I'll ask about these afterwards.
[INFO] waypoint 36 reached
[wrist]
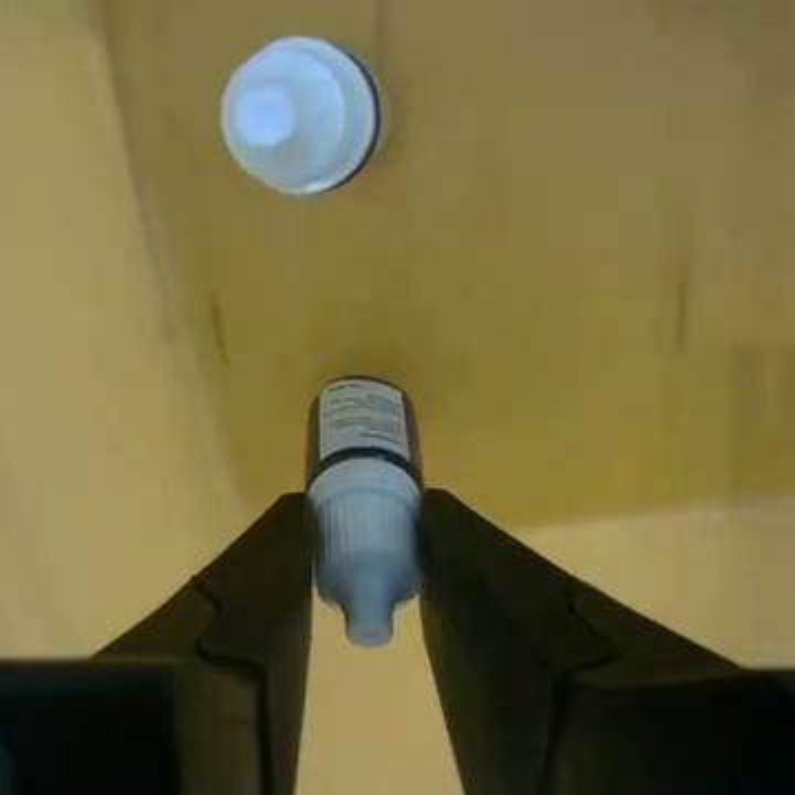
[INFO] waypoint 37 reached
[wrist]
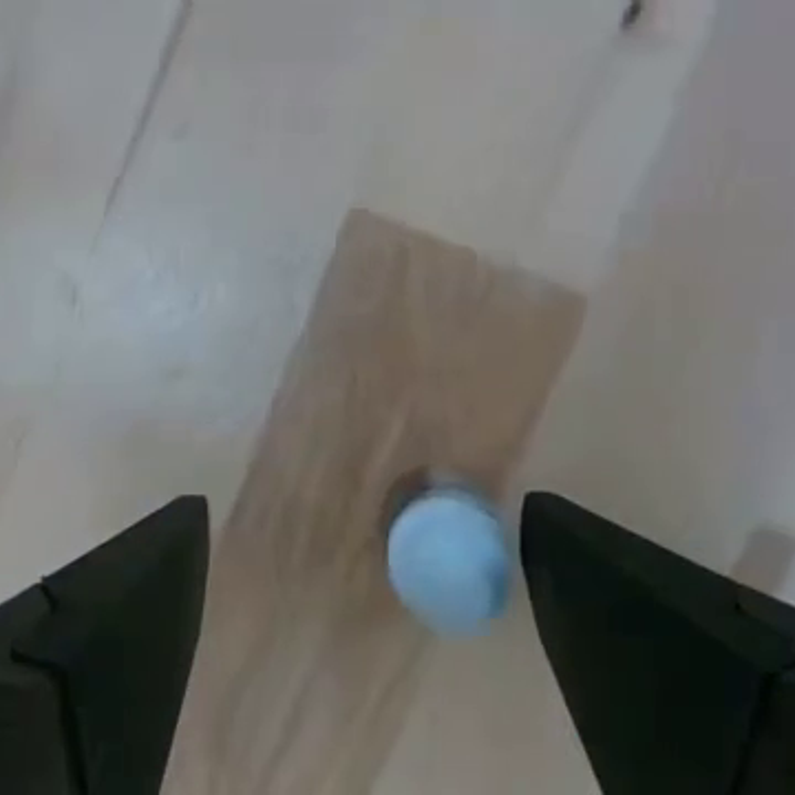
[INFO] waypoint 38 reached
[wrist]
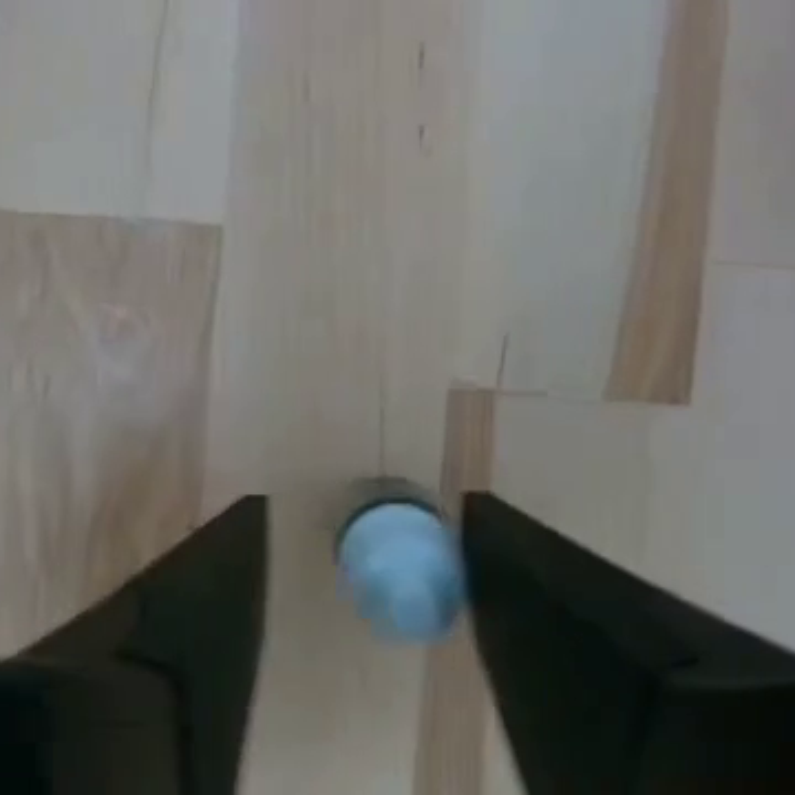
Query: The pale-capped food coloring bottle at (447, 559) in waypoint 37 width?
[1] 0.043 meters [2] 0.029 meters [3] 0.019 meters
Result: [3] 0.019 meters
